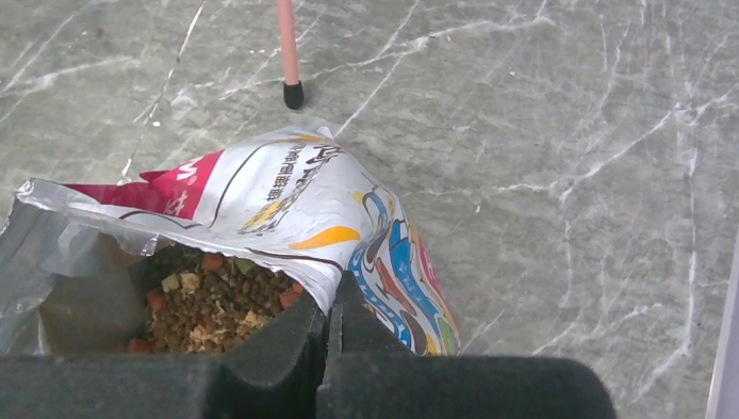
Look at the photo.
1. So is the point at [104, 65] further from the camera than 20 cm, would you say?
yes
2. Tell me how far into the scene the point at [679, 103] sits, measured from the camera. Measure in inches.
It's about 19.8 in away.
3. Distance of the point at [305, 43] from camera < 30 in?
yes
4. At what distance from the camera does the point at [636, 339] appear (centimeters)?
About 44.6 cm.
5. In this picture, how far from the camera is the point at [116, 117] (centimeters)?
Approximately 45.0 cm.
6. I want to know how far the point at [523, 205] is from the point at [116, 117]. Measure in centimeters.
It's about 41.3 cm.
